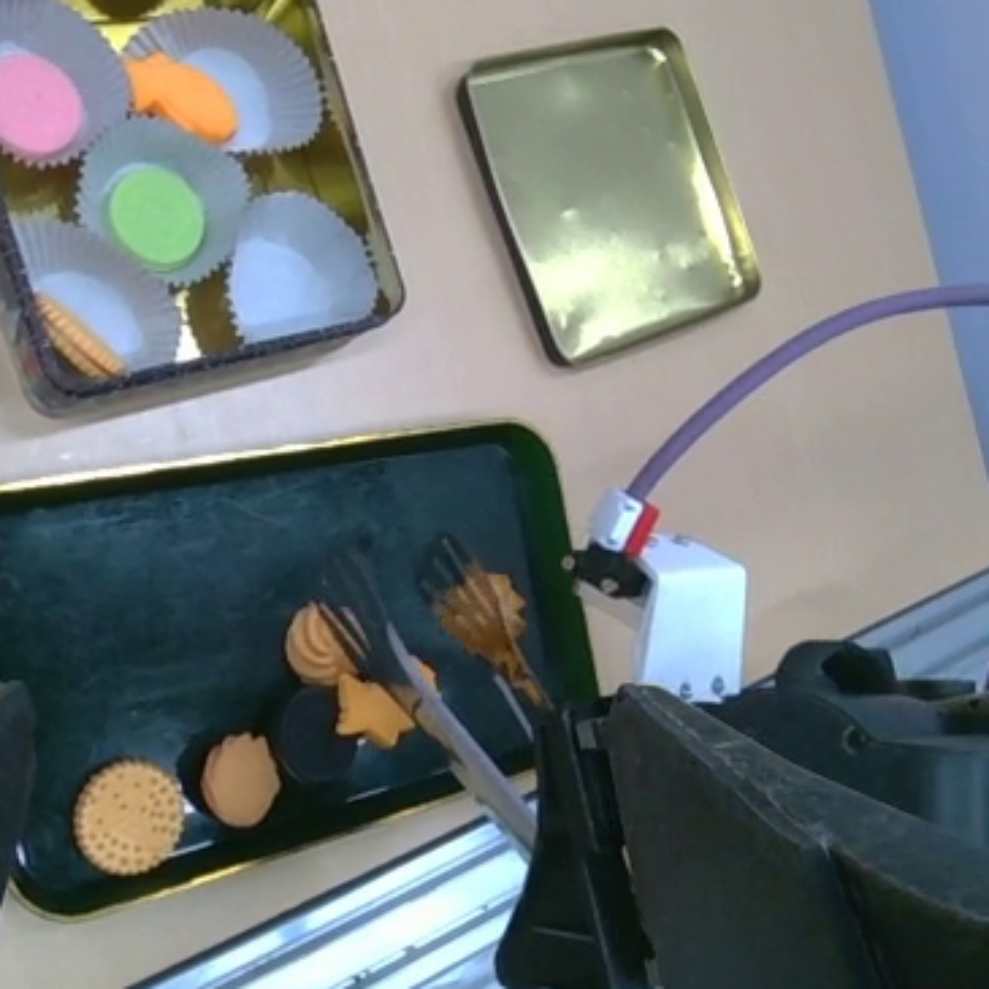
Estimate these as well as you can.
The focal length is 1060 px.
Would you need to slide right to line up with the orange cookie at pixel (128, 819)?
no
What lateral correction lines the TCP up with the pink cookie at pixel (25, 98), in millimeters?
left: 137mm
Would a 200mm advance of the TCP along its approach vector fall short of the pink cookie at pixel (25, 98)?
yes
What advance is still needed to bring the fingertips level with the orange cookie at pixel (128, 819), in millimeters?
128mm
